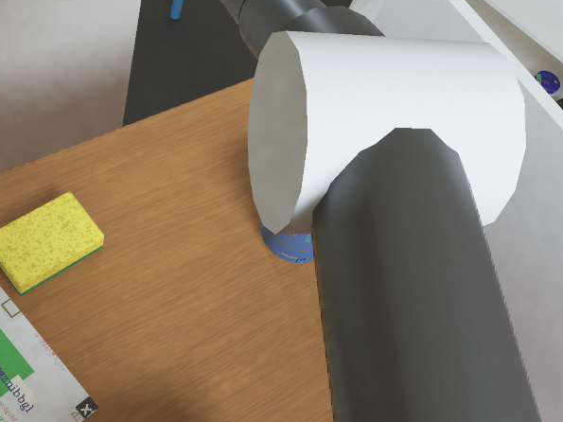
<question>Can you estimate how far the sponge at <43, 242> is from the spot at pixel <308, 170>?</question>
<answer>44.7cm</answer>
<question>Tell me how far into the scene the sponge at <43, 242> sits, measured from the camera.</question>
<answer>69.9cm</answer>
<question>which one is more distant the spot at pixel <524, 298> or the spot at pixel <37, 360></question>
<answer>The spot at pixel <524, 298></answer>
<question>Tell me the distance from the viewpoint to the spot at pixel <249, 209>.</question>
<answer>80.8cm</answer>
<question>Depth of the spot at pixel <391, 184> from the viewer?</question>
<answer>31.2cm</answer>
<question>Is it the spot at pixel <308, 170> or the spot at pixel <63, 195> that's closer to the camera?</question>
<answer>The spot at pixel <308, 170></answer>
